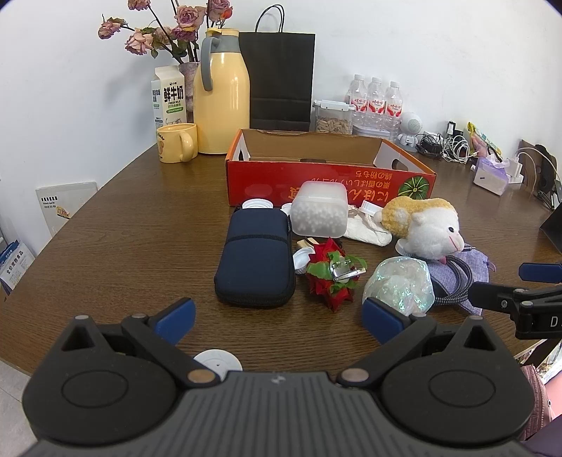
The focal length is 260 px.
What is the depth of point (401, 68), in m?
0.682
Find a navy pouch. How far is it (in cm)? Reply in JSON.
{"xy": [254, 275], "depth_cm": 22.6}
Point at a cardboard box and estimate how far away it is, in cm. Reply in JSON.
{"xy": [268, 165], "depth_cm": 33.9}
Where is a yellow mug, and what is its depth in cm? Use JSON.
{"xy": [176, 138], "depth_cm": 51.0}
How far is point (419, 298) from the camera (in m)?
0.177
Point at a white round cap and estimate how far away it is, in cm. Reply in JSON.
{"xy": [219, 360], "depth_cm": 15.8}
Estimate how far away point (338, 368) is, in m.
0.178
